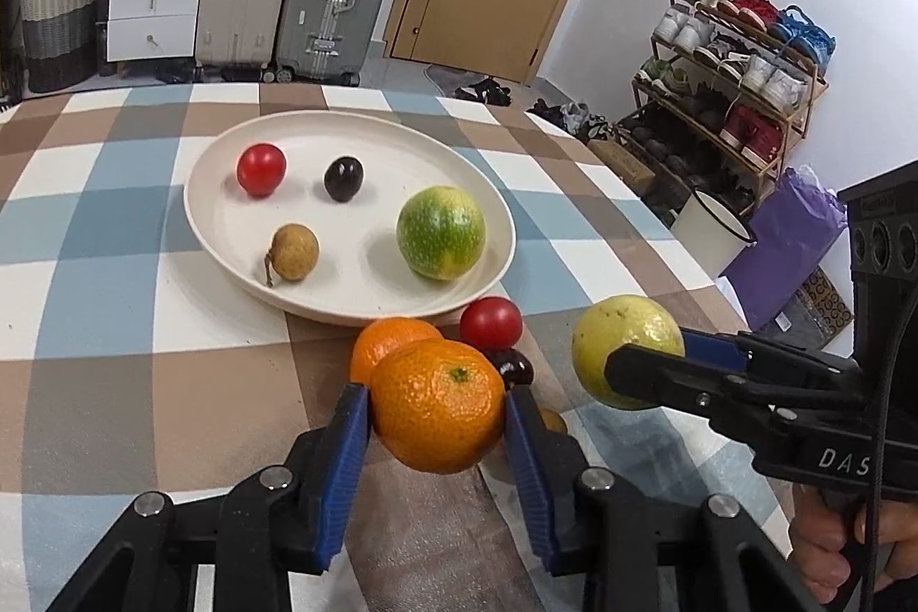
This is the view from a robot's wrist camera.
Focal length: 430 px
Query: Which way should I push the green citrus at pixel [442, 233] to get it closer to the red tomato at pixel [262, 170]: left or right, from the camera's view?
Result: Left
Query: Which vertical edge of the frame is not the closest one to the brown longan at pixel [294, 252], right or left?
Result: Right
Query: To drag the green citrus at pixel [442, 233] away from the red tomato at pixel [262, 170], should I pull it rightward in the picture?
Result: Yes
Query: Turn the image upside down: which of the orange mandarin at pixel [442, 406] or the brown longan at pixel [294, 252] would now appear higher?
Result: The orange mandarin
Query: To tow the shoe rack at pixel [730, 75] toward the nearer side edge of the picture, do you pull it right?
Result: Yes
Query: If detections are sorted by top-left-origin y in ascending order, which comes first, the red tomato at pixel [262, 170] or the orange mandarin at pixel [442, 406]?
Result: The red tomato
